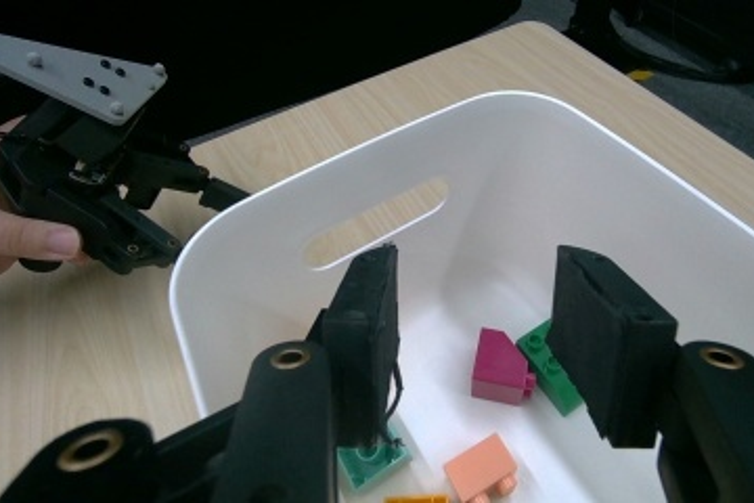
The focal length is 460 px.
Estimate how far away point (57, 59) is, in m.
0.218
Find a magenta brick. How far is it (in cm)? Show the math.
Pixel: (499, 367)
Edges: (499, 400), (511, 343)
Span in the image = √((511 - 499)² + (400 - 343)²) = 58 px
Physical span ≈ 3.4 cm
Distance = focal length × physical span / span in the image = 460 × 3.4 / 58 = 27.0 cm
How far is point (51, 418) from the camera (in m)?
0.277
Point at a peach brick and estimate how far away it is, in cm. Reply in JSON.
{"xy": [480, 468], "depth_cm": 21.9}
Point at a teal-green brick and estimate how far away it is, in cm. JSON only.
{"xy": [367, 462], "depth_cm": 23.9}
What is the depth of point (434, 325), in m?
0.297
